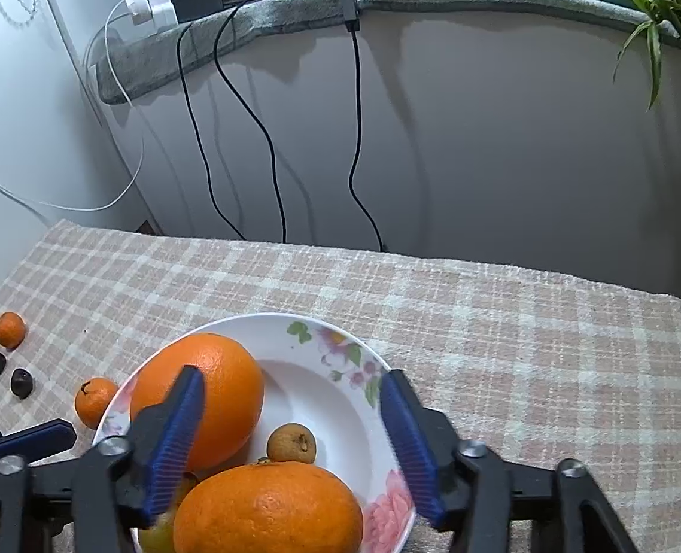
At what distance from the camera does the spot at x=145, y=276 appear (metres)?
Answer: 0.312
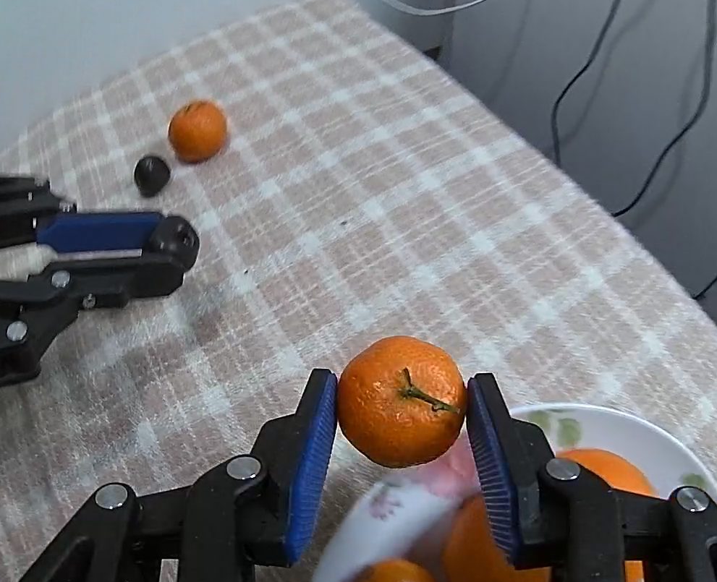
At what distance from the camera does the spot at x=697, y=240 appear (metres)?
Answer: 0.346
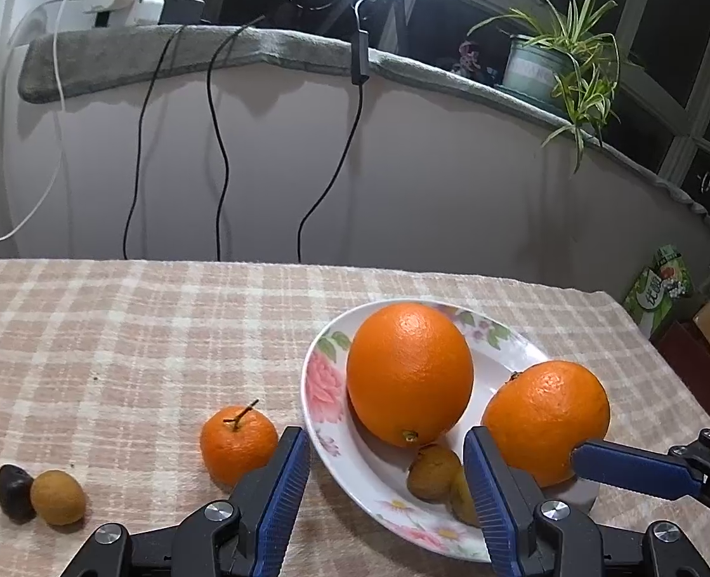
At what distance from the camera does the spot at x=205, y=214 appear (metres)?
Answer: 0.471
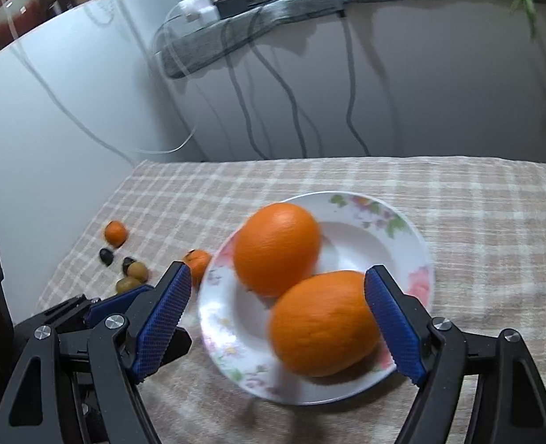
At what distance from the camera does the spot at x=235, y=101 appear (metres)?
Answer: 0.534
